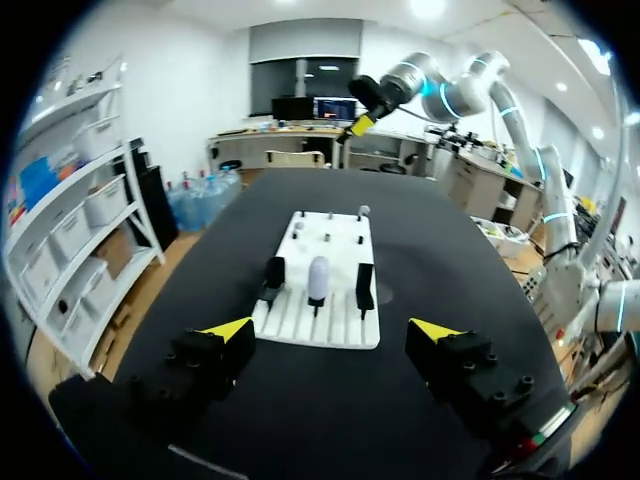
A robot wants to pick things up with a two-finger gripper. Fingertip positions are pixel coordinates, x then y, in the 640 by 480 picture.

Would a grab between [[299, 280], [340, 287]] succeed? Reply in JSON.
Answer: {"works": true}

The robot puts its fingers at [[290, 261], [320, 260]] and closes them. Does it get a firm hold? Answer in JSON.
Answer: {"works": false, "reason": "misses"}

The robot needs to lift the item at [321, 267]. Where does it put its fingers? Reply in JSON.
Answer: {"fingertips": [[300, 287], [336, 289]]}

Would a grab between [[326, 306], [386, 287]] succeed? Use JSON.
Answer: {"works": false, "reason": "blocked"}

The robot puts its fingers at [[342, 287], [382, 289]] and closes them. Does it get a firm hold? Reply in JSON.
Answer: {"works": true}

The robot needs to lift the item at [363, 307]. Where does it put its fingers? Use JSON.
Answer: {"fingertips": [[347, 295], [377, 297]]}

